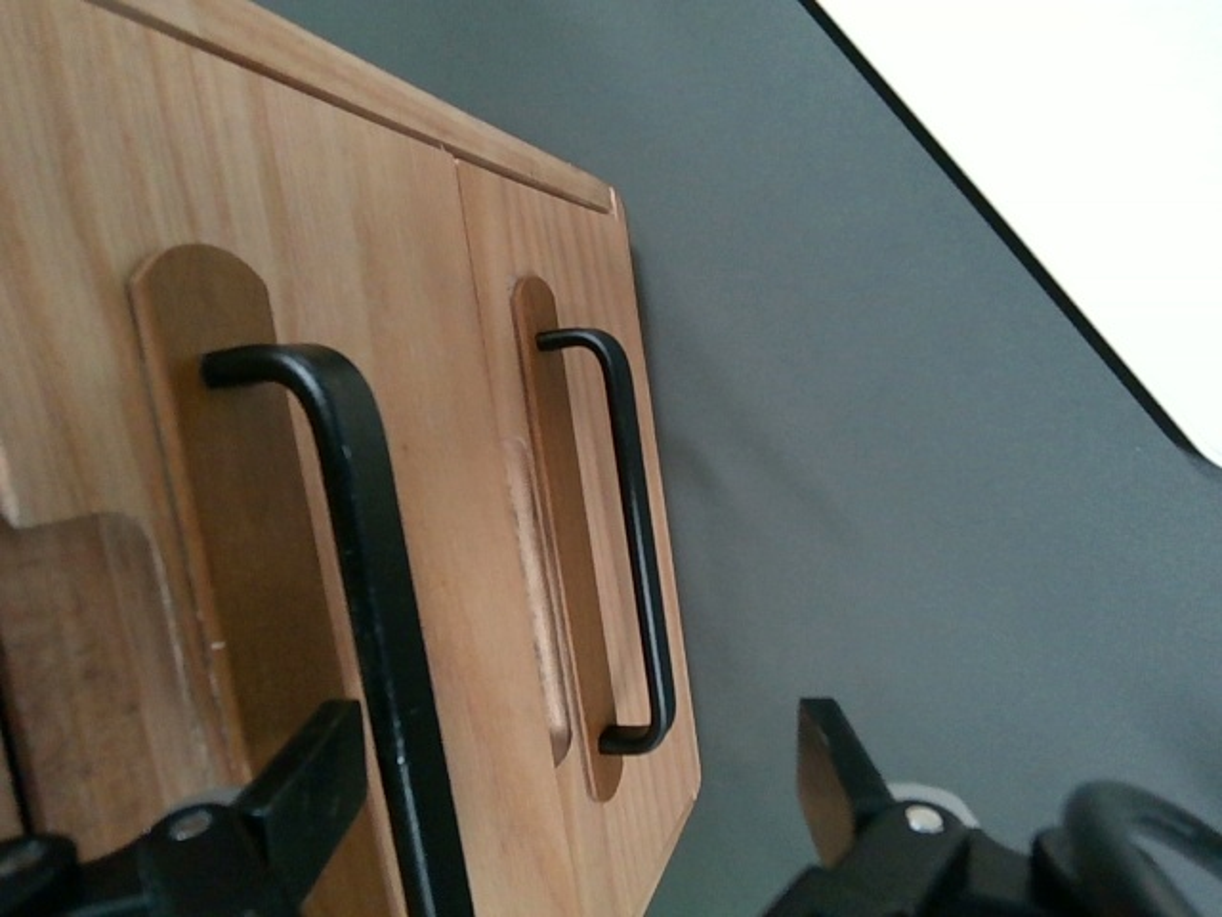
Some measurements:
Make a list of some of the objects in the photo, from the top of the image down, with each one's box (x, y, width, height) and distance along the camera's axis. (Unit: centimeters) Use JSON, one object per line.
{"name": "wooden cabinet", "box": [0, 0, 699, 915], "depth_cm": 13.4}
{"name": "white panel", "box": [823, 0, 399, 464], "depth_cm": 31.1}

